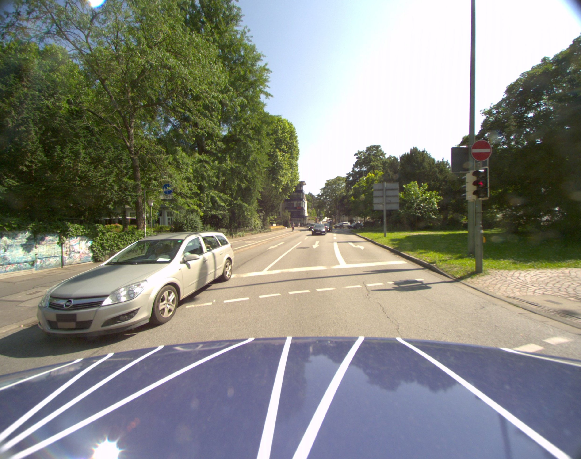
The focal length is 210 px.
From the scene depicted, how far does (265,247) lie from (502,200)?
15.0 metres

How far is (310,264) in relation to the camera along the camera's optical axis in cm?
901

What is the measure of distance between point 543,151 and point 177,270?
17.4 m

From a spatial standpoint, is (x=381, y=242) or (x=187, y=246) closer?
(x=187, y=246)

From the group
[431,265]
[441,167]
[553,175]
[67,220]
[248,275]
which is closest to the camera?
[248,275]

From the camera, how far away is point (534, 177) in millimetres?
11039

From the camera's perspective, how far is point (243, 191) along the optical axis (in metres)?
24.1

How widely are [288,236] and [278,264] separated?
61.9 feet

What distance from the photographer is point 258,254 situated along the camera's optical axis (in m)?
12.3

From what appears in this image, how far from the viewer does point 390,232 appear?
2533 centimetres

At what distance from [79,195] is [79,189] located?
440mm

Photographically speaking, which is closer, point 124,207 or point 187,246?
point 187,246

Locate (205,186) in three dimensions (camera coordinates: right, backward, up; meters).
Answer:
(-6.93, -17.39, 3.51)

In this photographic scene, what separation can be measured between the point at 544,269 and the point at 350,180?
50070 millimetres

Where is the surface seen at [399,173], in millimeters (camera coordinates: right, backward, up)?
(15618, -30766, 8100)

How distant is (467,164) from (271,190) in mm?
26792

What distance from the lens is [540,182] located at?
11376mm

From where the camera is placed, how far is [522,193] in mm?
11559

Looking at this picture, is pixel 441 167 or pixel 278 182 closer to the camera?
pixel 441 167

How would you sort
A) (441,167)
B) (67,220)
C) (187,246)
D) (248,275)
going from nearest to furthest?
(187,246) < (248,275) < (67,220) < (441,167)

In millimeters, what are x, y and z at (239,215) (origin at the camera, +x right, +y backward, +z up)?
(-5485, -23033, 1520)

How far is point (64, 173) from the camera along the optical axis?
23.3 ft

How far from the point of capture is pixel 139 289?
3.29m
